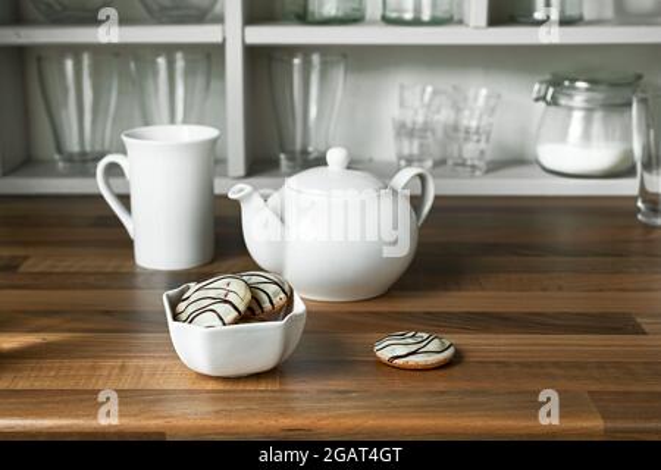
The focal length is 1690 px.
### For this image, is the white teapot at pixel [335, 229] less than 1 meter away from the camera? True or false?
False.

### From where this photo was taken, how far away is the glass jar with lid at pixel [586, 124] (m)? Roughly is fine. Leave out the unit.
2.03

